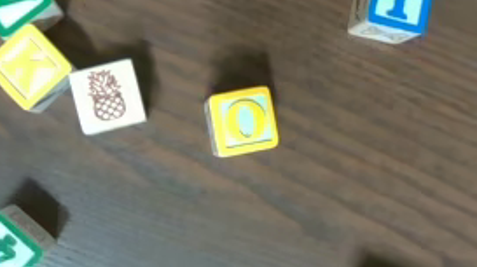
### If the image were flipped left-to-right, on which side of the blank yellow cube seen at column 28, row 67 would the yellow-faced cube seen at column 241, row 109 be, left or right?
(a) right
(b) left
(b)

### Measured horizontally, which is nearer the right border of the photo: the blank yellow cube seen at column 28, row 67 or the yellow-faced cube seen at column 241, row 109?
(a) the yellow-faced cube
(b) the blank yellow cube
(a)

